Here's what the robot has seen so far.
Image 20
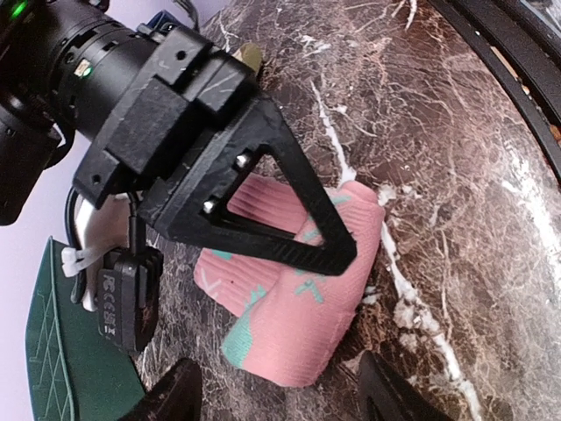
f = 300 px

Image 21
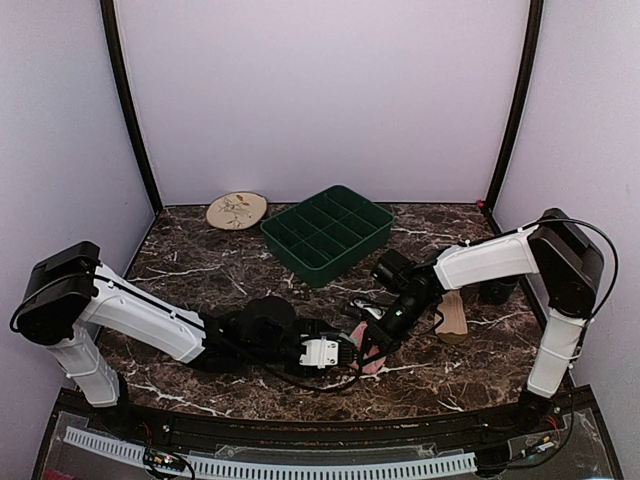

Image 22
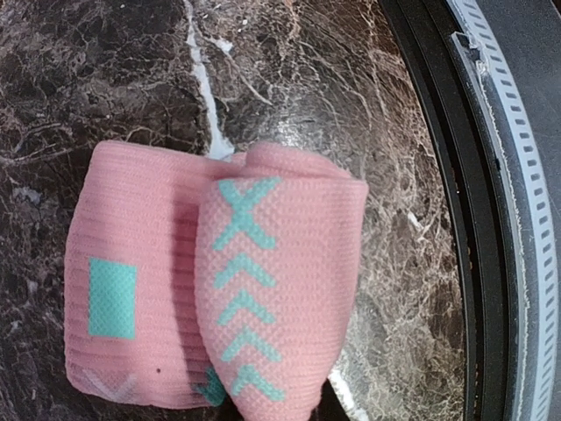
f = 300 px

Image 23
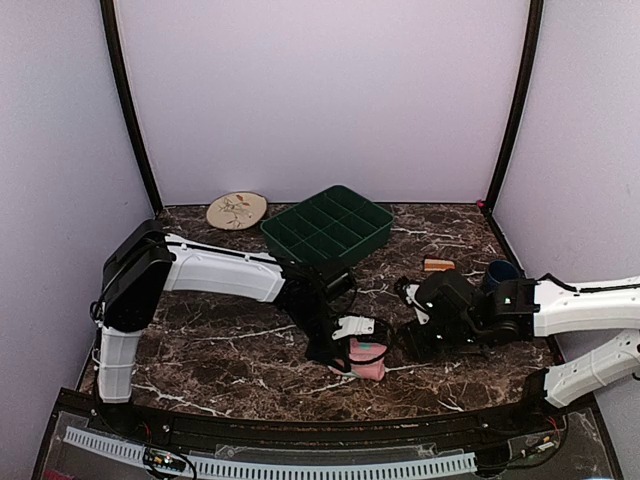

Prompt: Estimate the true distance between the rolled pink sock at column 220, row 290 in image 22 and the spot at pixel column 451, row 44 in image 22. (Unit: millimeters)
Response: 217

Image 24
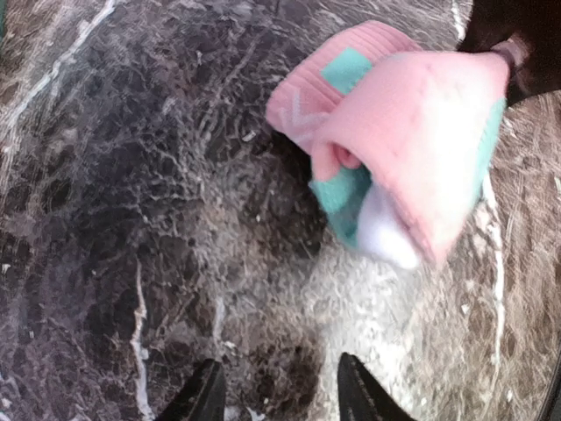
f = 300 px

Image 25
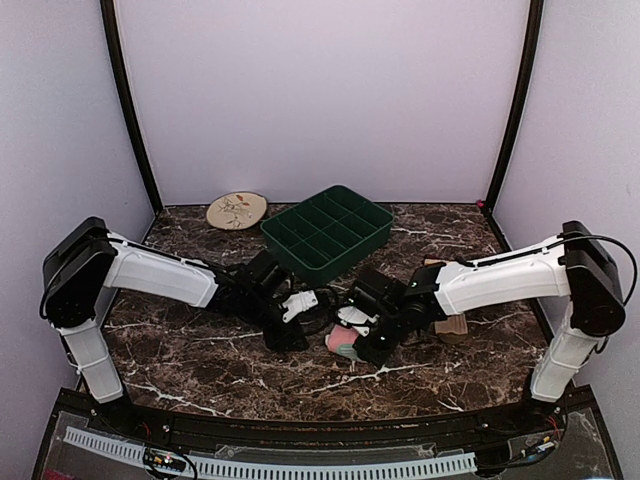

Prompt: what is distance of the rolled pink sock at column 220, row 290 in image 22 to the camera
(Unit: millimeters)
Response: 62

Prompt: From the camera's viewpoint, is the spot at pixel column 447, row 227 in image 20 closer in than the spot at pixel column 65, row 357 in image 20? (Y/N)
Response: Y.

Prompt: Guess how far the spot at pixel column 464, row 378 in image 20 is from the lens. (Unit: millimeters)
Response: 104

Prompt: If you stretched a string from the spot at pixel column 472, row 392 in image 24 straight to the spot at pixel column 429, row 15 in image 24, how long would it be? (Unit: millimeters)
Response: 219

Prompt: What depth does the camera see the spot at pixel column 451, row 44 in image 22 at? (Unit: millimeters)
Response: 163

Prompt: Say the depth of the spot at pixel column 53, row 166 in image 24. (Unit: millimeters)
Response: 116

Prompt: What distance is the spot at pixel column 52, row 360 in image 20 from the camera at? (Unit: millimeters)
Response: 290

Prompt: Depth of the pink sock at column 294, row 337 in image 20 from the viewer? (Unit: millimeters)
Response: 121

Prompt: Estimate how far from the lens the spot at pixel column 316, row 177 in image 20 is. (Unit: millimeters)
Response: 117

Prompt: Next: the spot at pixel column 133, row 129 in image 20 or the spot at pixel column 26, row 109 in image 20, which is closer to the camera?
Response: spot at pixel column 133, row 129 in image 20

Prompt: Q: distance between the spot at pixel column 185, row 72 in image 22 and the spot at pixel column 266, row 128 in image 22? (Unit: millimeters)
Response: 44

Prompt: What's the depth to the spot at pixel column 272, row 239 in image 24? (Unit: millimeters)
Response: 117

